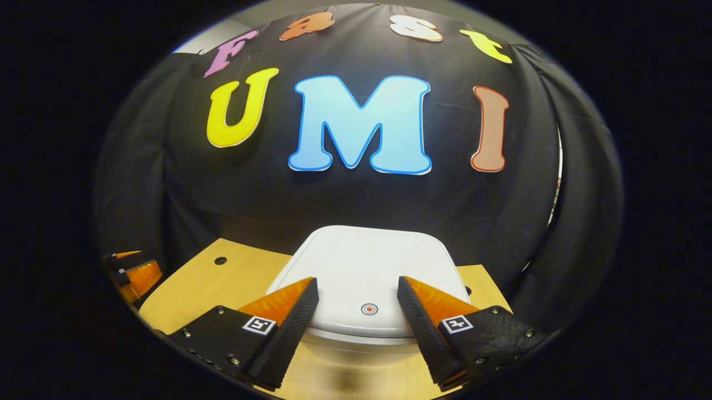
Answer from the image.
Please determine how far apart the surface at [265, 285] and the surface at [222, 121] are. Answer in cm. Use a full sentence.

A string stretched from the surface at [265, 285] to the surface at [222, 121] would measure 54.0 centimeters.

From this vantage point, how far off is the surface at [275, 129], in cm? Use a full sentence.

The surface at [275, 129] is at a depth of 36.7 centimeters.

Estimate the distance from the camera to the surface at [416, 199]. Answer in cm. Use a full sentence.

The camera sees the surface at [416, 199] at a depth of 42.2 centimeters.

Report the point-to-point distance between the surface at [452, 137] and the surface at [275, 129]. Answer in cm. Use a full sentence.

The surface at [452, 137] and the surface at [275, 129] sit about 42.1 centimeters from each other.

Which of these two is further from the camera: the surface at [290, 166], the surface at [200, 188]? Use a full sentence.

In terms of distance to the camera, between the surface at [290, 166] and the surface at [200, 188] the larger belongs to the surface at [200, 188].

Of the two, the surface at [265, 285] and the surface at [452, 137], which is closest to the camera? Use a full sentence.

Out of the surface at [265, 285] and the surface at [452, 137], closest to the camera is the surface at [452, 137].

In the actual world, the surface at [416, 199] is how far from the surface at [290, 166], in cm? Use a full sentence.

The surface at [416, 199] and the surface at [290, 166] are 31.5 centimeters apart.

